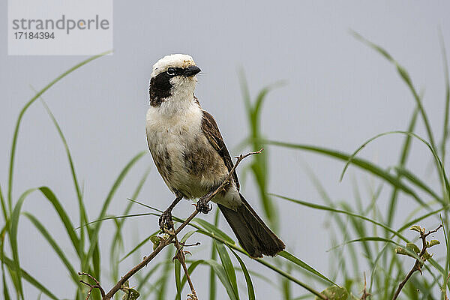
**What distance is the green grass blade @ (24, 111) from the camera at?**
72.7 centimetres

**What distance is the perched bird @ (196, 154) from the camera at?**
72.5 centimetres

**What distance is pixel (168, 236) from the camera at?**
55.7 centimetres

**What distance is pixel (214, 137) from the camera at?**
73.9 centimetres

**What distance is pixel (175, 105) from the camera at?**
71.4 centimetres

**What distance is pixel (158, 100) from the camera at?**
72.0 centimetres

